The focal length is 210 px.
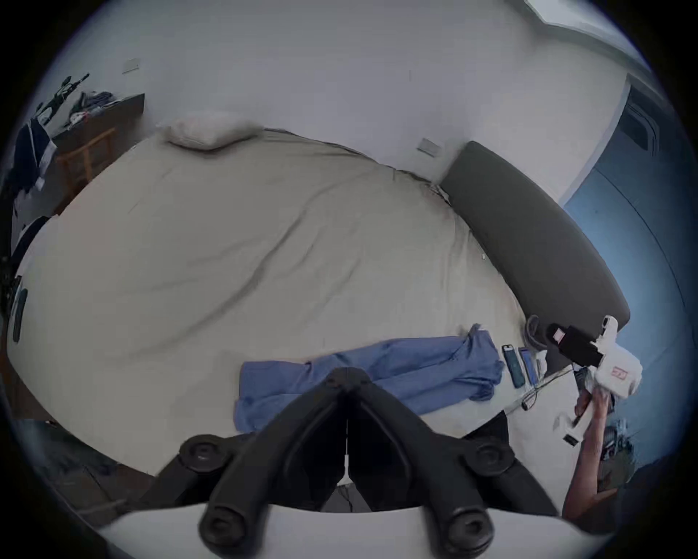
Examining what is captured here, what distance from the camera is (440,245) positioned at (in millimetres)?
793

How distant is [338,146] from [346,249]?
98.4 cm

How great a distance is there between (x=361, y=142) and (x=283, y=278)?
118.8 centimetres

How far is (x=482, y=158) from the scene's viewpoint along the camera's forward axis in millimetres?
1035

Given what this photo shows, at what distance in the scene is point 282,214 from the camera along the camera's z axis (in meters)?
0.534

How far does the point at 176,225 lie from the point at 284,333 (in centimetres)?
38.2

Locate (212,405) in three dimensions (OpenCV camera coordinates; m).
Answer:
(-0.198, 0.182, 0.221)

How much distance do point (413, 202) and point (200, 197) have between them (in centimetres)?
93.2

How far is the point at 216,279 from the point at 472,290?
2.588 feet

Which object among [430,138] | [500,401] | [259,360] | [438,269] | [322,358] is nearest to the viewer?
[259,360]

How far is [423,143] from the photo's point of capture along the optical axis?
1187mm

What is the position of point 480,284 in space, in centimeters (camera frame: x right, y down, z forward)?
(54.7, 1.5, 75.1)

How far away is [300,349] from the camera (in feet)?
1.099

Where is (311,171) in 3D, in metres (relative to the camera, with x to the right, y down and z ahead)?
(-0.160, -0.453, 0.773)

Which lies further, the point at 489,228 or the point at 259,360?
the point at 489,228

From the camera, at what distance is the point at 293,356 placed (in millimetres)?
322

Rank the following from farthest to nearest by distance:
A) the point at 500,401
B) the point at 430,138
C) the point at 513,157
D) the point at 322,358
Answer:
1. the point at 430,138
2. the point at 513,157
3. the point at 500,401
4. the point at 322,358

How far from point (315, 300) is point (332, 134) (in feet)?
3.861

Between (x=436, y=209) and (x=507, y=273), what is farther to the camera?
(x=436, y=209)

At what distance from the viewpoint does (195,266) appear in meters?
0.340

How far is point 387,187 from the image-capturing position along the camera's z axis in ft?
3.184

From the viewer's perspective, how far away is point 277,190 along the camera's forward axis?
59.9 cm

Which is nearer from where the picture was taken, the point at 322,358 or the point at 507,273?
the point at 322,358
